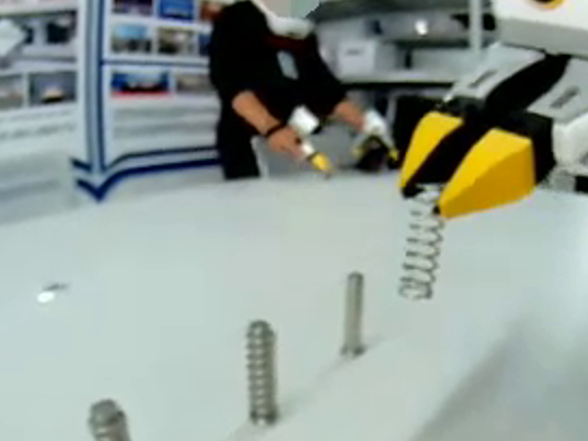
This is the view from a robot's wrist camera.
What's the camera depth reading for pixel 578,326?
35 cm
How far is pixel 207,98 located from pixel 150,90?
40 cm
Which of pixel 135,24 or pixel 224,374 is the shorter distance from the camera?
Pixel 224,374
